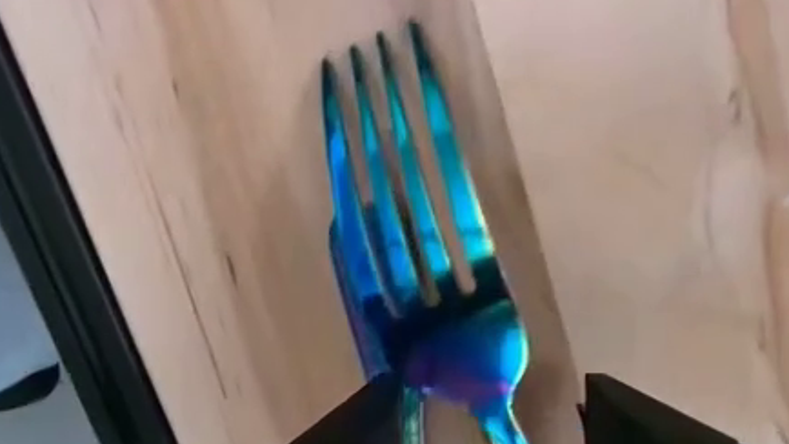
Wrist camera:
How far must you still advance to be level with the dark frame rail located at (33,239)? Tell me briefly.

Approximately 3.3cm.

How far must the end effector travel sideways and vertically to aim directly at the dark frame rail located at (33,239)? Tell me briefly.

Adjust 10.4cm to the left and 2.0cm up.

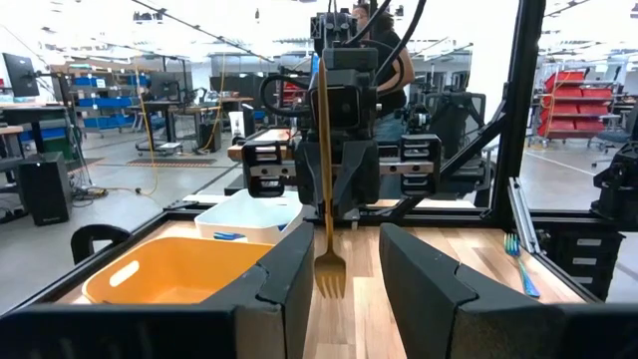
How far must you still advance to be level with the gold fork located at (327,179)? Tell me briefly.

Approximately 12.1cm.

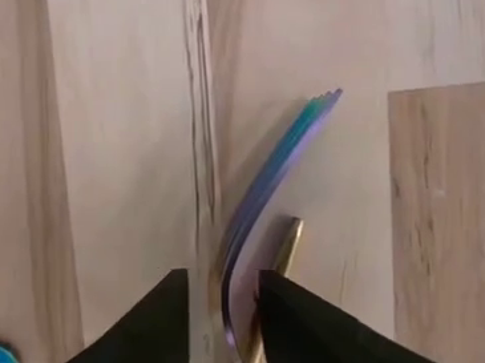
How far must you still advance to be level with the tines located at (322,101)? Tell me briefly.

Approximately 1.5cm.

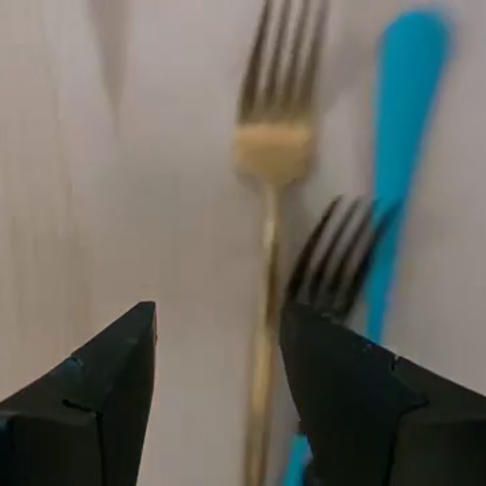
How far must you still advance to be level with the gold fork located at (269,203)? Tell me briefly.

Approximately 4.0cm.

